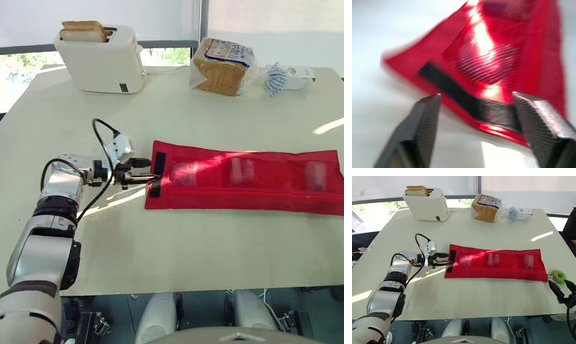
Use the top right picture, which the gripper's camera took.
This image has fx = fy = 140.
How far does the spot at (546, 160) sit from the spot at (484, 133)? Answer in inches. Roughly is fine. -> 2 in
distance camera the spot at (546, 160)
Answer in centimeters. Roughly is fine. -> 6 cm
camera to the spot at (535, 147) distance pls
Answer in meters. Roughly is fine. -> 0.07 m
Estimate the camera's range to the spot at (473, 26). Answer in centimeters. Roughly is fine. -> 19 cm
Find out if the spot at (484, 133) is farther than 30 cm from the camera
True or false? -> False
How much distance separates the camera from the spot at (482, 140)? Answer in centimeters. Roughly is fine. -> 11 cm
